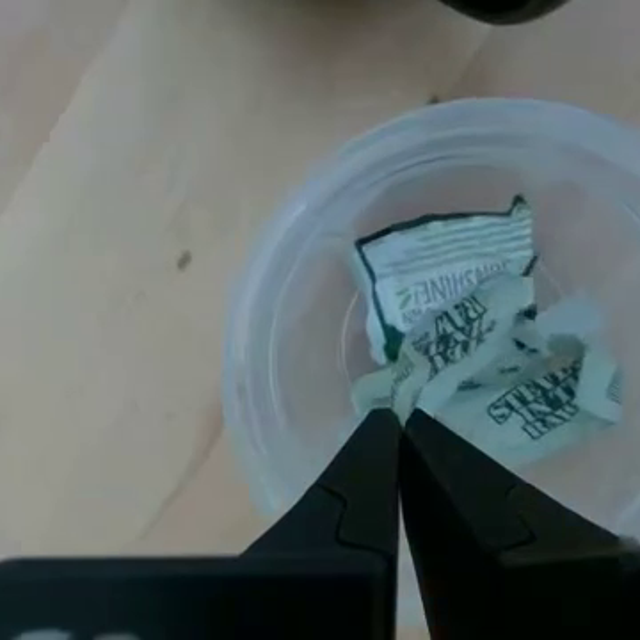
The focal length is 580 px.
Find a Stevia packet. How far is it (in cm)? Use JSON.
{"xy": [450, 294], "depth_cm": 14.2}
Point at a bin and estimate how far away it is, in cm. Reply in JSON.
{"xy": [504, 338], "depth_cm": 13.9}
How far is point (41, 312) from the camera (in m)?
0.170
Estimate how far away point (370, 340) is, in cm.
14.8
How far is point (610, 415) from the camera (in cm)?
14.2
